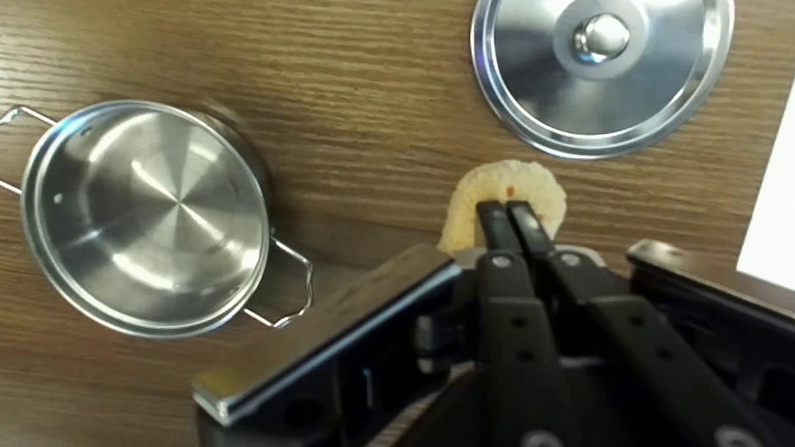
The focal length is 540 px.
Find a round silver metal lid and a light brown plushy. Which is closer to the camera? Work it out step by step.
Round silver metal lid: pixel (605, 14), depth ≈ 22.0 cm
Light brown plushy: pixel (506, 181), depth ≈ 18.0 cm
Depths: 18.0 < 22.0
Closer to the camera: light brown plushy
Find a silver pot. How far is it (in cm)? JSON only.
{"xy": [144, 190], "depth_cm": 24.5}
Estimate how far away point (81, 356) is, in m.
0.283
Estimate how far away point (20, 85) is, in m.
0.246
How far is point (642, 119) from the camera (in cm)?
23.0
